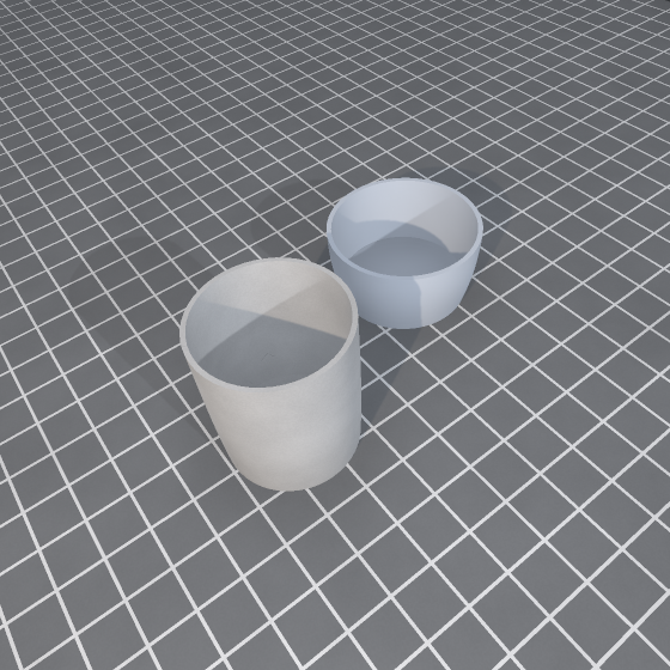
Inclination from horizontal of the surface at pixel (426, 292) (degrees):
86°
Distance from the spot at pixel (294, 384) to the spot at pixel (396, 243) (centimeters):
17.4 centimeters
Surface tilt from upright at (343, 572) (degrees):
90°
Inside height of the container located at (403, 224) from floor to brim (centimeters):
3.7 centimeters
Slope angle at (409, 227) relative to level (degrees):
80°
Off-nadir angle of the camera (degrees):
40°
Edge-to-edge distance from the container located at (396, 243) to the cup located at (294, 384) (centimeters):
3.7 centimeters
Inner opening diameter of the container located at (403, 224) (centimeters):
7.5 centimeters
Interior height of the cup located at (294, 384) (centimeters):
7.6 centimeters
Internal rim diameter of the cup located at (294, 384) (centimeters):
6.3 centimeters
